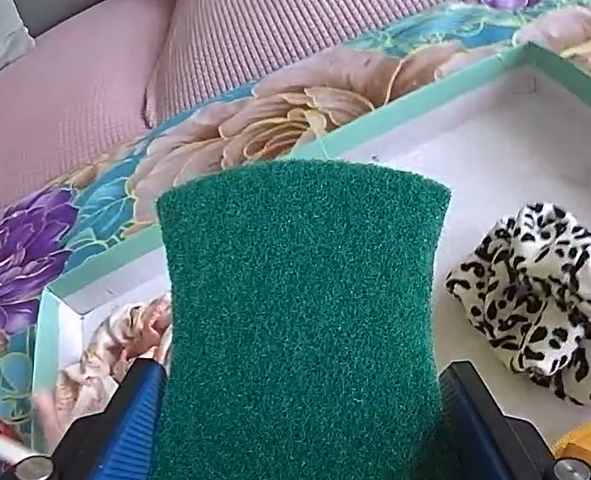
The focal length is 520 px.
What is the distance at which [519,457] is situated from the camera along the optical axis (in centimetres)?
8.0

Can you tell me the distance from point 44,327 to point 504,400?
219 mm

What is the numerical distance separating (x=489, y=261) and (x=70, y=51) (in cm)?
65.9

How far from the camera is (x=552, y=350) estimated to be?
0.138 meters

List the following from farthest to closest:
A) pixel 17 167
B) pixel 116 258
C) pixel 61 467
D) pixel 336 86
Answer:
pixel 17 167
pixel 336 86
pixel 116 258
pixel 61 467

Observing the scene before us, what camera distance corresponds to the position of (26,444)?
23.7 centimetres

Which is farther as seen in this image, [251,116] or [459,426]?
[251,116]

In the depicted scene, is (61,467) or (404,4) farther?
(404,4)

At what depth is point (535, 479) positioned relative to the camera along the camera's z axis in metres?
0.074

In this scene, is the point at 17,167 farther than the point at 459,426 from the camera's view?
Yes

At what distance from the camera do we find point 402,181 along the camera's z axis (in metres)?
0.126

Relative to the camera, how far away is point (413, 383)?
0.346 feet

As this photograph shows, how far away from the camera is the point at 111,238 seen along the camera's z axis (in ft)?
1.037

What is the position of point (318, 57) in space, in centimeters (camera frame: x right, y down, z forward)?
(1.7, -13.2, 36.3)

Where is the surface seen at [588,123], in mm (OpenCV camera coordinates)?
(137, -54, 213)

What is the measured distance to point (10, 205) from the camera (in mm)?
418

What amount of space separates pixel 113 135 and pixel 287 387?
0.426m

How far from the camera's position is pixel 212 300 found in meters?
0.114

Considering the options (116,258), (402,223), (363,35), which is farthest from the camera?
(363,35)

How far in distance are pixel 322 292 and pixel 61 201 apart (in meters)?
0.323

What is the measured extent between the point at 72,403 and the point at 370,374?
0.147 metres

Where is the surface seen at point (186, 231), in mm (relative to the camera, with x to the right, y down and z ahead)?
(-26, -2, 122)

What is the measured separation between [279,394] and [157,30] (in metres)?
0.680
